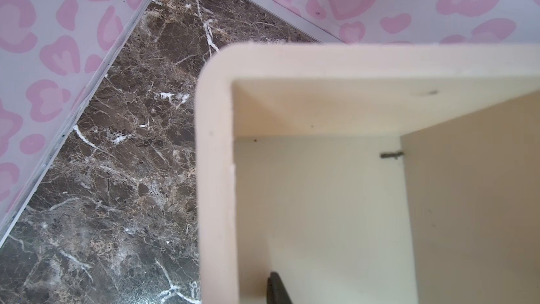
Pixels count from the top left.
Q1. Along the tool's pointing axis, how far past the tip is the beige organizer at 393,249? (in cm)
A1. 3.0

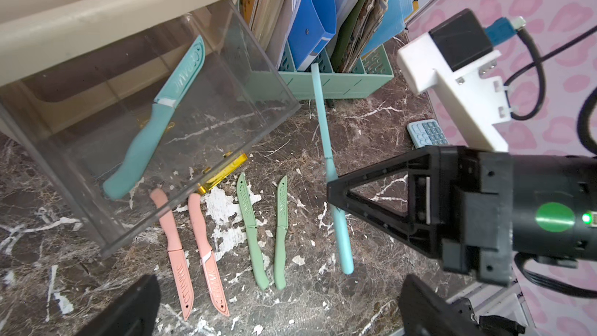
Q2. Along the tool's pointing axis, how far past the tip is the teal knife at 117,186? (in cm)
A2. 9.8

